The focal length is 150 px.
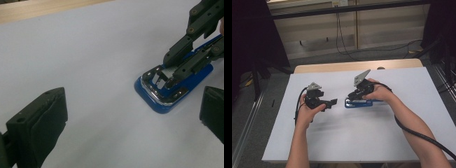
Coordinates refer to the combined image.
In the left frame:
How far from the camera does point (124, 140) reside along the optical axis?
0.161 metres

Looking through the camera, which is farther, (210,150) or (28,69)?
(28,69)

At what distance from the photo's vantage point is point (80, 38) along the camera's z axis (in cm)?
25.1

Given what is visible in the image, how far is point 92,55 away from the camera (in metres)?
0.231

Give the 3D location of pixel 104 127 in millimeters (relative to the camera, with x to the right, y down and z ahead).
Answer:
(-9, 47, 168)

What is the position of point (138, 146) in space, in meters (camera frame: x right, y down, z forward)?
(0.028, 0.066, 0.159)

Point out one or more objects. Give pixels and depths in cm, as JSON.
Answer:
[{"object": "blue stapler", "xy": [165, 101], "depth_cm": 17.7}]

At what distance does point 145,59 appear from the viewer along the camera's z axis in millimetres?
241

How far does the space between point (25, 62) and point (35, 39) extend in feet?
0.160

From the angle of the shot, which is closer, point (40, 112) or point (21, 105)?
point (40, 112)

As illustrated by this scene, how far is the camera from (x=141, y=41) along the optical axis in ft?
0.876

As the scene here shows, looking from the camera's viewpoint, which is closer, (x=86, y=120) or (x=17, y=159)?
(x=17, y=159)

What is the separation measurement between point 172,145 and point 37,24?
0.887 feet

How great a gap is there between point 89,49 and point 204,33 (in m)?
0.161

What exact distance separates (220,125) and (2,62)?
241 millimetres

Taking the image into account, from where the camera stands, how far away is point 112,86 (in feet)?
0.662

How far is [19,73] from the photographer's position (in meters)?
0.196

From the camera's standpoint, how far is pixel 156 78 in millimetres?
173
